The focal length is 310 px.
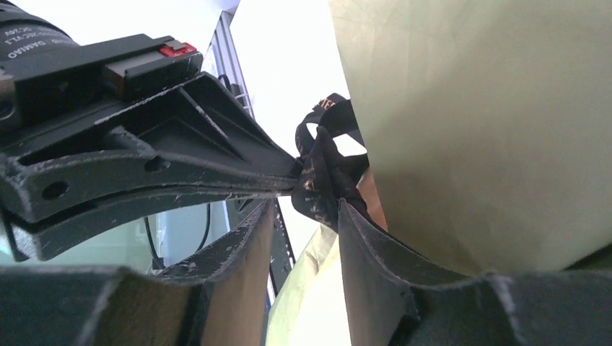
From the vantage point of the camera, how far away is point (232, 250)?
0.289ft

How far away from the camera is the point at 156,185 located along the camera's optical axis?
5.19 inches

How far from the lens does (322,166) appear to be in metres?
0.151

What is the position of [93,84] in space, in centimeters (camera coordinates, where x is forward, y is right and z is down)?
(12.0, -8.4, -3.5)

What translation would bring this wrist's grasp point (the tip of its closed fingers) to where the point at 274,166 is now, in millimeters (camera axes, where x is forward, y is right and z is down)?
(9, -16, -20)

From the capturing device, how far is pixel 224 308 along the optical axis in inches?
2.40

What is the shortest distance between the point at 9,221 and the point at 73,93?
4.9 centimetres

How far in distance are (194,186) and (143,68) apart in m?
0.054

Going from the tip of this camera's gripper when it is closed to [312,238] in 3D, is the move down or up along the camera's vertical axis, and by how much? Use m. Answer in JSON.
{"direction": "down", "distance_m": 0.030}

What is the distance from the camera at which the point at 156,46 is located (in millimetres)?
141

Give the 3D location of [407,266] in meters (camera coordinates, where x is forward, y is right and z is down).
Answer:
(0.076, 0.024, 0.023)

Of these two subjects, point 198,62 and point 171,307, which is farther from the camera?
point 198,62

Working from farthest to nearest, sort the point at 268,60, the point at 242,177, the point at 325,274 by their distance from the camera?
the point at 268,60 → the point at 325,274 → the point at 242,177

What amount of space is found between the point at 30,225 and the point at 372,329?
11.7 cm

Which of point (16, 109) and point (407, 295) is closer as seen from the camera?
point (407, 295)

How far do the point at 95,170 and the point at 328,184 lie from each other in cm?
9.4

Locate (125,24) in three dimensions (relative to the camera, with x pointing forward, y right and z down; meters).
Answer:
(0.567, -0.338, -0.275)

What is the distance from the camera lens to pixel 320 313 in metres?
0.186

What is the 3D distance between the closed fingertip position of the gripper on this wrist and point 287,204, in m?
0.187

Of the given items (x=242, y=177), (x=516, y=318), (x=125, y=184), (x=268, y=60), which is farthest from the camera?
(x=268, y=60)

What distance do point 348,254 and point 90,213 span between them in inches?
3.89

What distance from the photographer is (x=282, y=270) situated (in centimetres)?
32.7

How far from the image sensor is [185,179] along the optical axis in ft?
0.439

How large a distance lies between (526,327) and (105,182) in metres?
0.126

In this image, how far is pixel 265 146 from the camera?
0.167 metres

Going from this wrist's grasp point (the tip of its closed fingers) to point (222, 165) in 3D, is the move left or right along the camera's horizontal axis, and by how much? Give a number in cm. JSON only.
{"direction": "left", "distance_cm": 3.7}

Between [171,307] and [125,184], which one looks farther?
[125,184]
